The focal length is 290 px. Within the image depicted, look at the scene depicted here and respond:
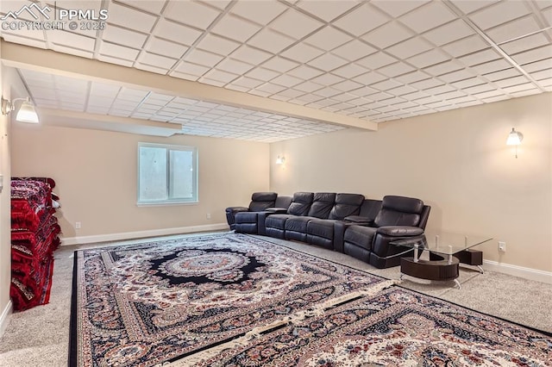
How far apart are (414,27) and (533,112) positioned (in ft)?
8.57

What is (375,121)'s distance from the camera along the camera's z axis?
528 cm

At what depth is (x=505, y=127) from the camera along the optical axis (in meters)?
3.76

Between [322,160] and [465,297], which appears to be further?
[322,160]

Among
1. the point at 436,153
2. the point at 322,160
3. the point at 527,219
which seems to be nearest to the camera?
the point at 527,219

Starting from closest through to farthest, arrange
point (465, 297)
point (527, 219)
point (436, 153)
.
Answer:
point (465, 297) → point (527, 219) → point (436, 153)

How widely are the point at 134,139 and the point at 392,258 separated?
5.40 m

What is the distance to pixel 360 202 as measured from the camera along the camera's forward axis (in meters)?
5.39

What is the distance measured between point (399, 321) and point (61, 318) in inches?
112

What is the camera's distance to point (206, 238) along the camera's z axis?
228 inches

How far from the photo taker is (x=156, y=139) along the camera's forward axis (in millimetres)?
6309

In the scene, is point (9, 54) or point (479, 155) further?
point (479, 155)

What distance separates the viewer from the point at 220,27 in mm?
2127

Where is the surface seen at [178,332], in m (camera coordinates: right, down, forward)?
(-0.75, 1.14, 2.20)

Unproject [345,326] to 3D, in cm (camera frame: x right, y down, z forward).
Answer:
(55, 113, 227)

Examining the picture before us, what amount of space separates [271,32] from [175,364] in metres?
2.40

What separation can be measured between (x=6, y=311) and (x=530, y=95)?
589cm

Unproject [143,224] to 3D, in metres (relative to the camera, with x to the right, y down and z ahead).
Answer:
(-2.83, 0.88, 6.14)

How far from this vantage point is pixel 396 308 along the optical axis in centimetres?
259

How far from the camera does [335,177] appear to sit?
621 cm

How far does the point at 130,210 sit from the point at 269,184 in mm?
3604

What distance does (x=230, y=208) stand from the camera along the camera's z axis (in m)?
6.71
